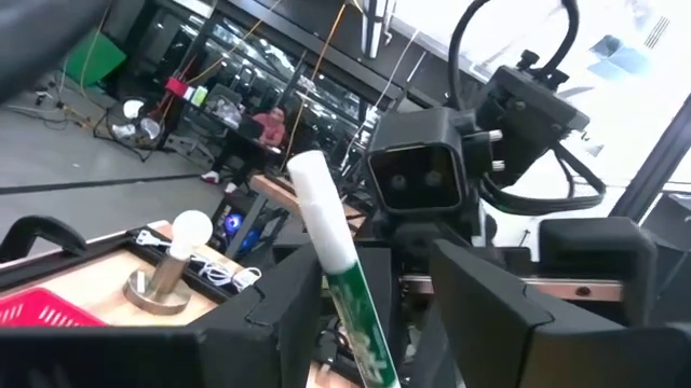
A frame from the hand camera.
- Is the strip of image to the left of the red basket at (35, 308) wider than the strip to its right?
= no
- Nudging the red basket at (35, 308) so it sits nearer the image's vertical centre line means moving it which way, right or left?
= right
